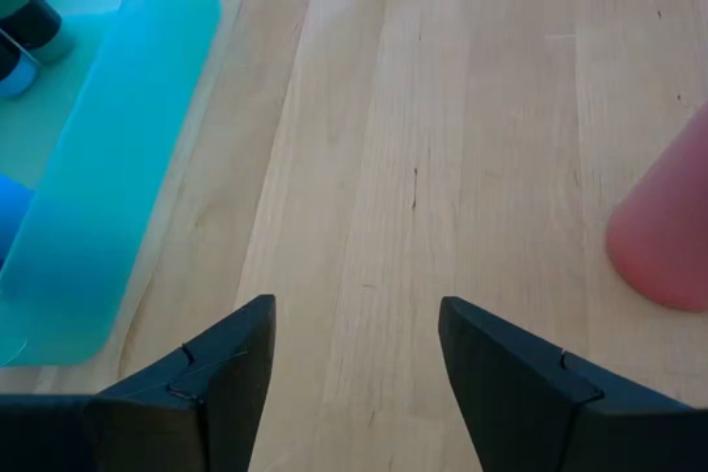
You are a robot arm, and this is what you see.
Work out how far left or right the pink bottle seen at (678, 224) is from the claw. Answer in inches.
Right 3.7in
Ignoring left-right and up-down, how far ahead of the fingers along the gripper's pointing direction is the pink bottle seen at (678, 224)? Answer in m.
0.018m
